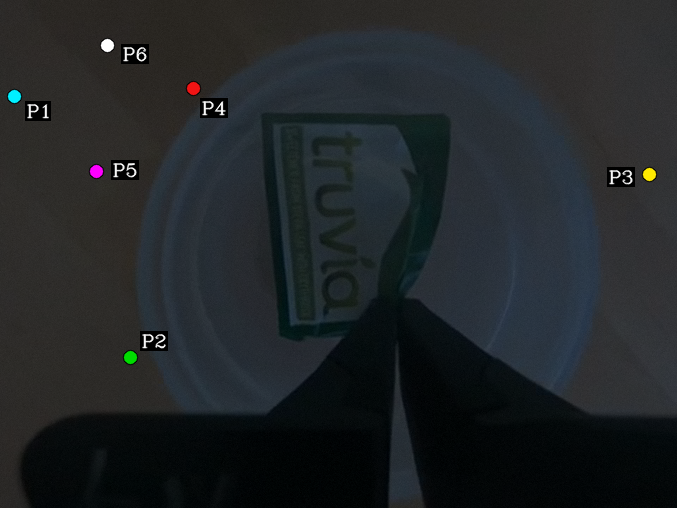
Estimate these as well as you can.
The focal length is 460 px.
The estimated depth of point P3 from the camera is 0.212 m.
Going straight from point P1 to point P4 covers 0.063 m.
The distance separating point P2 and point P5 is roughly 0.072 m.
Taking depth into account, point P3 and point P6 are 0.238 m apart.
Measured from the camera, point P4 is 0.175 m away.
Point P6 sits 0.169 m from the camera.
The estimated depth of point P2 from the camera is 0.178 m.
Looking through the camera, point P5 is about 0.171 m away.
